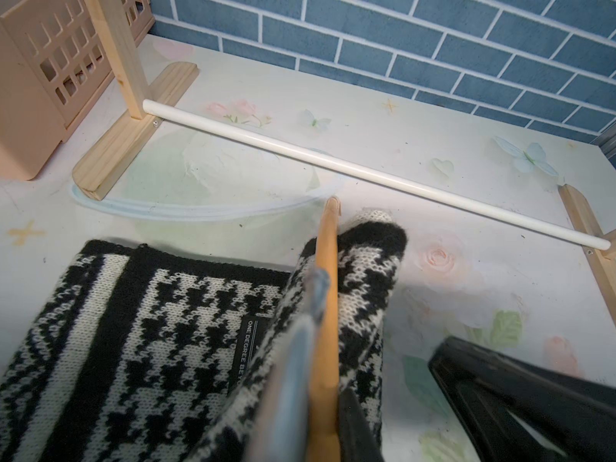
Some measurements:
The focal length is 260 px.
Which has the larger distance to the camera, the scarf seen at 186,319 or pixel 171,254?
pixel 171,254
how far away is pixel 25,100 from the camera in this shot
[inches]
9.3 inches
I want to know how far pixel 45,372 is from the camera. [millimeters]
163 millimeters
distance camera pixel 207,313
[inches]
7.7 inches
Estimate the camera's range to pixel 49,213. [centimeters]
23.1 centimeters
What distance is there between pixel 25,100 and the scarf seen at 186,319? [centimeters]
22.1 centimeters
